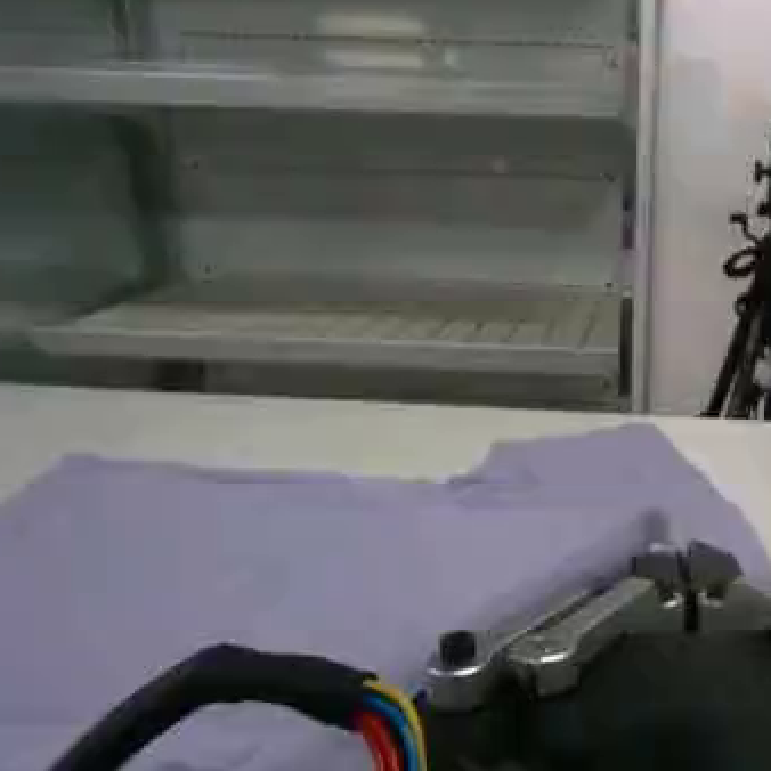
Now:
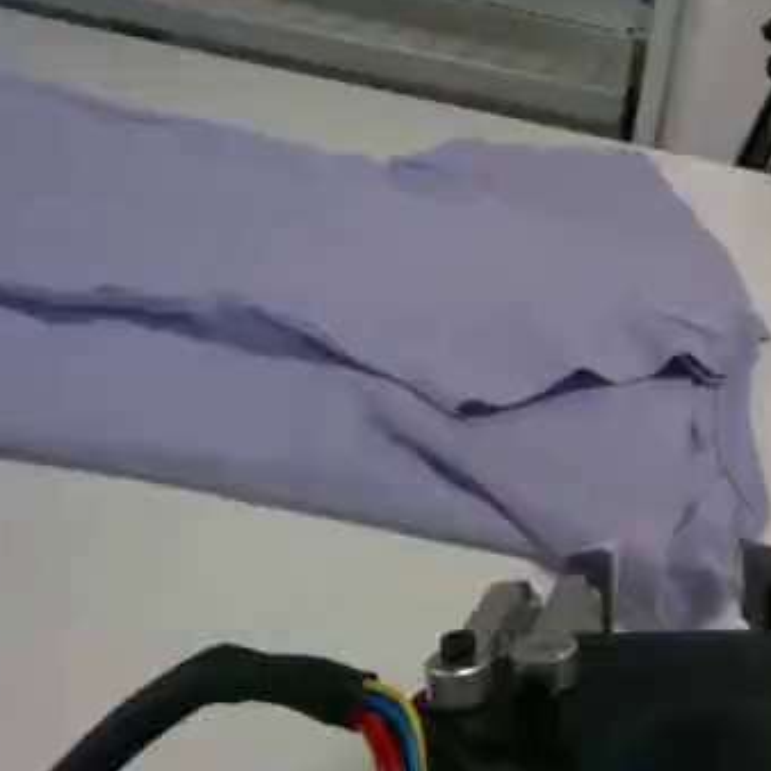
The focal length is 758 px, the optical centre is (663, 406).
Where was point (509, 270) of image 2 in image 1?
[566, 565]
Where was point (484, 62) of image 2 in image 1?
[490, 341]
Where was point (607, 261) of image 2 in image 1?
[643, 540]
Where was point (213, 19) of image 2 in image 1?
[255, 343]
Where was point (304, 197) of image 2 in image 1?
[386, 526]
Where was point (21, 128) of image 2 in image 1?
[150, 505]
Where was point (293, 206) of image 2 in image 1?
[379, 537]
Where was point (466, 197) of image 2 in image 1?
[515, 499]
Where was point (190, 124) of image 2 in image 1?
[278, 471]
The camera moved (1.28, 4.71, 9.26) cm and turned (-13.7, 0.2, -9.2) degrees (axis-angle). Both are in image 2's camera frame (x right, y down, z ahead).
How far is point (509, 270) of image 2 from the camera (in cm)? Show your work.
Match in image 1: (566, 565)
Lens distortion: small
Corrected for the turn = (566, 565) rotated by (13.7, -0.2, 9.2) degrees = (556, 365)
Disparity in y = 365 - 270 = 95 px
Pixels from centre = 365 - 406 = -41 px
Depth = (focal length * move down - pixels from centre * move ahead) / disparity = (758 * 4.71 - (-41) * 9.26) / 95 = (3570.18 - (-379.66)) / 95 = 3949.84 / 95 = 41.6 cm
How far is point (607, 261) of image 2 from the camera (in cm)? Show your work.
Match in image 1: (643, 540)
Lens distortion: small
Corrected for the turn = (643, 540) rotated by (13.7, -0.2, 9.2) degrees = (634, 353)
Disparity in y = 353 - 261 = 92 px
Pixels from centre = 353 - 406 = -53 px
Depth = (focal length * move down - pixels from centre * move ahead) / disparity = (758 * 4.71 - (-53) * 9.26) / 92 = (3570.18 - (-490.78)) / 92 = 4060.96 / 92 = 44.1 cm
